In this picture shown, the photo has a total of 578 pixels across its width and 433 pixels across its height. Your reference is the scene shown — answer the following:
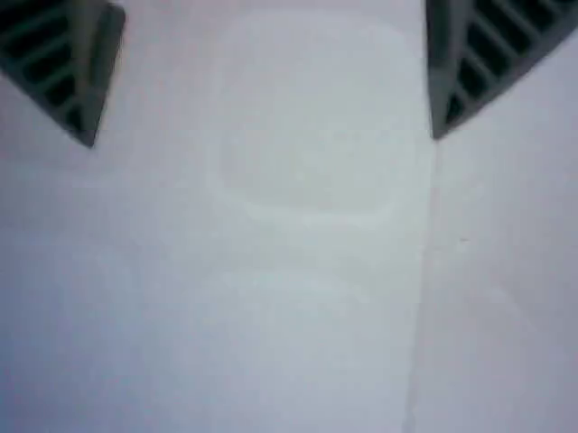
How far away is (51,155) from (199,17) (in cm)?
10.9

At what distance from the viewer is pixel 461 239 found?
0.228 metres

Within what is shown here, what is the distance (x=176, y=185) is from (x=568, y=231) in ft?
0.721

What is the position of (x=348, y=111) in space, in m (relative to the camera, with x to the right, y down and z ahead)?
(0.038, -0.055, 0.228)

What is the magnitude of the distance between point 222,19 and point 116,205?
0.382 feet

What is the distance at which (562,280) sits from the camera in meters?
0.230

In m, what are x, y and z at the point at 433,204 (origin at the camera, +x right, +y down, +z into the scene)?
(0.086, -0.004, 0.228)

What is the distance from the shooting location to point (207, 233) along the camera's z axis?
0.222 meters

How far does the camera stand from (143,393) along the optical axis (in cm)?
21.9

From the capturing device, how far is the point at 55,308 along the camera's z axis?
0.714 ft

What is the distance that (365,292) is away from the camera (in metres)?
0.225

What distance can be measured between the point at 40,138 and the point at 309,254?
0.515 ft

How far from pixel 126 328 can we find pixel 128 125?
109mm

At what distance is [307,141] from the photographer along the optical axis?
226 mm

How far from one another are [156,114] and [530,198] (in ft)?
0.695

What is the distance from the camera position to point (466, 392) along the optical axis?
0.226 m

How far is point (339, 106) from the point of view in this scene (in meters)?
0.227

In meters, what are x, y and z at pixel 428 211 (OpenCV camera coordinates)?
(0.083, 0.000, 0.228)
